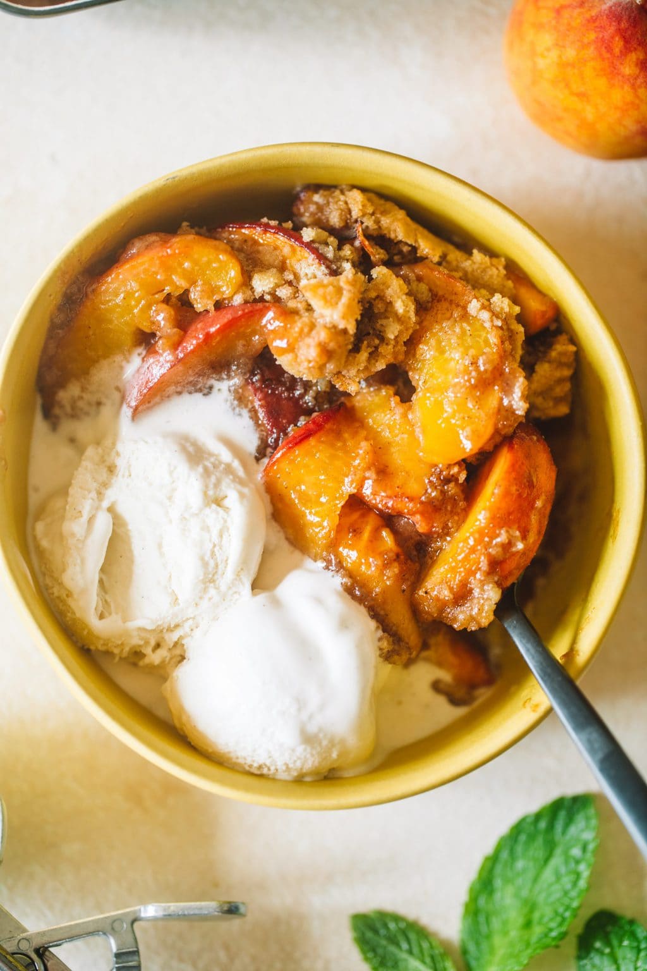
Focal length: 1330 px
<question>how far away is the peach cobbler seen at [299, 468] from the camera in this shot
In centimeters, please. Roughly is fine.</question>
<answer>The camera is 30 cm from the peach cobbler seen at [299, 468].</answer>
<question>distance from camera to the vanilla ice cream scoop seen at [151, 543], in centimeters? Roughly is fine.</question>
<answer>About 31 cm from the camera.</answer>
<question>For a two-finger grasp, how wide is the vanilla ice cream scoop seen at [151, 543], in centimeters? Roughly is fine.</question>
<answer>That'd be about 5 cm.</answer>
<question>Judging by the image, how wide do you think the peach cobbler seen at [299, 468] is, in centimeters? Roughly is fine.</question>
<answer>I'd put it at 13 cm.</answer>
